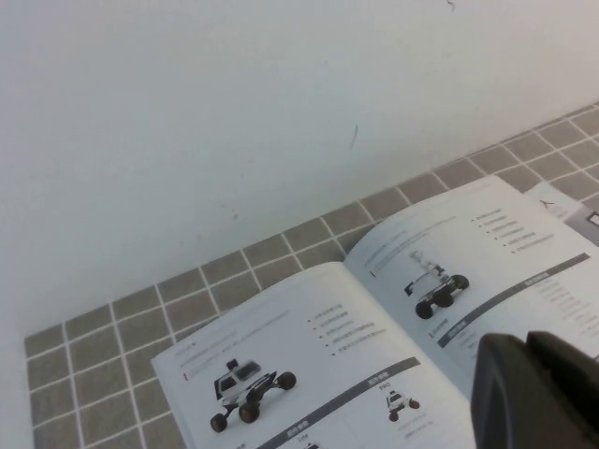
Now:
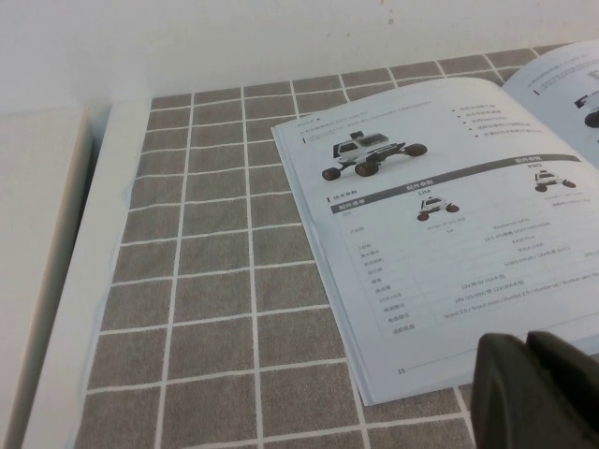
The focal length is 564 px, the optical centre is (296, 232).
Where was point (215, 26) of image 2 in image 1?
[69, 273]
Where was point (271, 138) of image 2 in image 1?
[155, 376]
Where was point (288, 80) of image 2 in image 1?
[153, 285]
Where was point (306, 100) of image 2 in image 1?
[176, 311]
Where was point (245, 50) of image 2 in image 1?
[104, 278]
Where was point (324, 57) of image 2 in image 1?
[182, 260]
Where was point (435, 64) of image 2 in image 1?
[282, 237]
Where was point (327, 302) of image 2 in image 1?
out of view
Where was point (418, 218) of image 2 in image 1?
out of view
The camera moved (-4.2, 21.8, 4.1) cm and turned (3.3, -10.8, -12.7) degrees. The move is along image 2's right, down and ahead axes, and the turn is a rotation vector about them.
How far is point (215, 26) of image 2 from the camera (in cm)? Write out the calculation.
Match in image 1: (69, 273)
Lens distortion: small
With the camera's turn undone = (69, 273) rotated by (-3.3, 10.8, 12.7) degrees = (177, 265)
Shift in y = 265 - 26 = 239 px
Pixels from centre = 265 - 232 = 33 px
Depth = (focal length * move down - pixels from centre * move ahead) / shift = (564 * 21.8 - 33 * 4.1) / 239 = (12295.2 - 135.3) / 239 = 12159.9 / 239 = 50.9 cm
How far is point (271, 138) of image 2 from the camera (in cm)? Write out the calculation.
Match in image 1: (155, 376)
Lens distortion: small
With the camera's turn undone = (155, 376) rotated by (-3.3, 10.8, 12.7) degrees = (231, 383)
Shift in y = 383 - 138 = 245 px
Pixels from centre = 383 - 232 = 151 px
Depth = (focal length * move down - pixels from centre * move ahead) / shift = (564 * 21.8 - 151 * 4.1) / 245 = (12295.2 - 619.1) / 245 = 11676.1 / 245 = 47.7 cm
